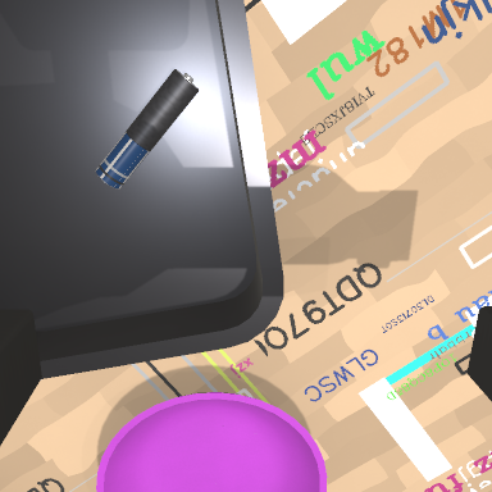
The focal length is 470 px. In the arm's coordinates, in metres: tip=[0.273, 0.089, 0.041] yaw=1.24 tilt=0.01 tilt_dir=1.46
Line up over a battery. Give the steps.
Battery: pixel (147, 128)
Spot straight below the gripper: (242, 256)
Offset right in the image ~ -0.033 m
Offset up in the image ~ 0.049 m
Image right, in the arm's axes = (cos(yaw), sin(yaw)) = (cos(1.24), sin(1.24)) = (0.325, 0.946)
Image up, in the arm's axes = (-sin(yaw), cos(yaw)) = (-0.946, 0.325)
Move = offset right * image right + offset up * image up = -0.033 * (0.325, 0.946) + 0.049 * (-0.946, 0.325) = (-0.057, -0.015) m
New position = tip + move = (0.273, 0.089) + (-0.057, -0.015) = (0.216, 0.074) m
Length of the move = sqrt((-0.057)**2 + (-0.015)**2) = 0.059 m
Lined up before the move (within 0.02 m)? 0.059 >= 0.02, so no
